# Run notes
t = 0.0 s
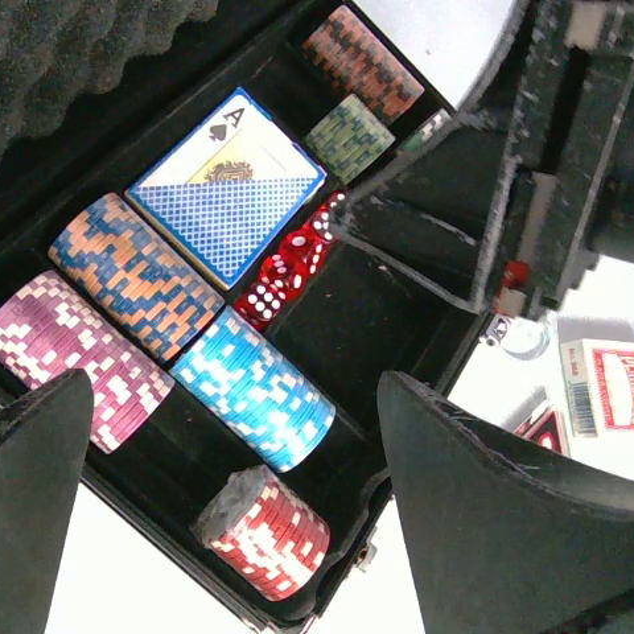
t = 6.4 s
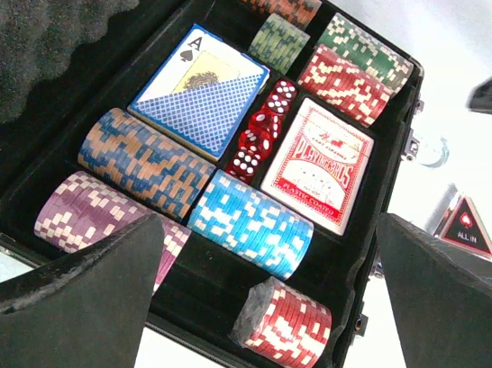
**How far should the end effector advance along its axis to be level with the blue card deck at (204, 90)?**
13.2 centimeters.

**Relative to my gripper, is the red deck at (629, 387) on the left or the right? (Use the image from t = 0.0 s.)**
Right.

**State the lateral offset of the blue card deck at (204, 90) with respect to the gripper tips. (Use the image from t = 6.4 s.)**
Left 4.3 centimeters.

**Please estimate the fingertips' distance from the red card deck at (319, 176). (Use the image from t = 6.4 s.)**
13.0 centimeters.

